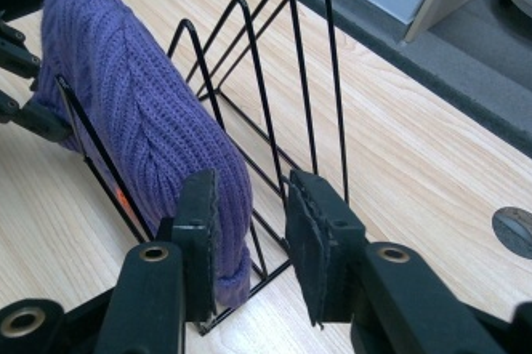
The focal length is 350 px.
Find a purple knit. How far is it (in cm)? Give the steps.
Position in the image: (162, 136)
Edges: (119, 171), (197, 101)
Span in the image = √((197 − 119)² + (171 − 101)²) = 105 px
Physical span ≈ 5.0 cm
Depth = focal length × physical span ÷ span in the image = 350 × 5.0 ÷ 105 = 16.7 cm
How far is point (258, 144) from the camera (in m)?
0.35
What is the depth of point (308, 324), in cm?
26.2
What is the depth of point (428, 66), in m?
1.25
